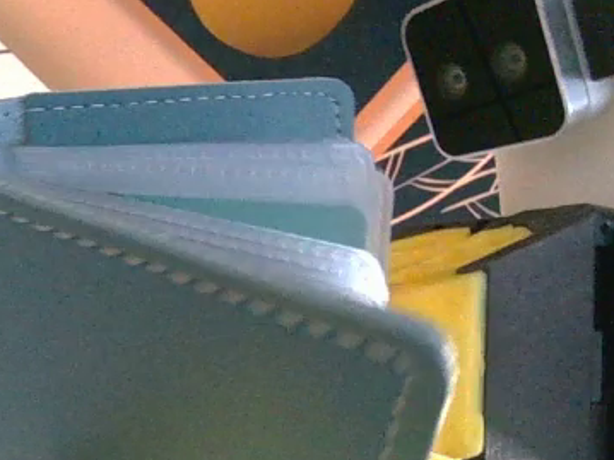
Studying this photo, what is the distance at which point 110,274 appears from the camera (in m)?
0.07

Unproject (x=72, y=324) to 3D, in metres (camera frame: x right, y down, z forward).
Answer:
(-0.028, 0.011, 0.079)

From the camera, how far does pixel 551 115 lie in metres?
0.17

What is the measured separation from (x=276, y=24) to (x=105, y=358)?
596 mm

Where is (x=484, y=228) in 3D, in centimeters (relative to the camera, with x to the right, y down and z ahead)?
(4.1, 0.0, 16.2)

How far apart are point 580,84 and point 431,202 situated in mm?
484

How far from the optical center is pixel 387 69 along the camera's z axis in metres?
0.63

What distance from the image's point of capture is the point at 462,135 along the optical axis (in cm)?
18.8

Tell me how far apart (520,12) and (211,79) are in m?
0.53

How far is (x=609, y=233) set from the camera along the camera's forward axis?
151 millimetres

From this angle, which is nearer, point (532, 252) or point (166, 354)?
point (166, 354)

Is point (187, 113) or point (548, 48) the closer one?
point (187, 113)

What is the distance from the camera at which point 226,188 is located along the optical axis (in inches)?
4.53

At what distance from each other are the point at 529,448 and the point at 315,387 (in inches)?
3.12

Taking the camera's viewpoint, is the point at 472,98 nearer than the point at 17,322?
No

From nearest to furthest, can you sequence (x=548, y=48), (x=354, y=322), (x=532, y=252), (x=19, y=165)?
1. (x=354, y=322)
2. (x=19, y=165)
3. (x=532, y=252)
4. (x=548, y=48)

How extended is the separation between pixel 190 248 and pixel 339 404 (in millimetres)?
22

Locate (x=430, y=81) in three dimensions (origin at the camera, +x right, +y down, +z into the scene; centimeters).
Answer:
(3.3, -4.0, 18.8)

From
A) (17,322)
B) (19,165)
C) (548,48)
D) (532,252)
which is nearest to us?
(17,322)

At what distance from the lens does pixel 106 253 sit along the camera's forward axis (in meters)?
0.07

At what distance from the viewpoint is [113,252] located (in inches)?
2.87

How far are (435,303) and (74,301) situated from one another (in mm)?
67

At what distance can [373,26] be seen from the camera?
621 millimetres
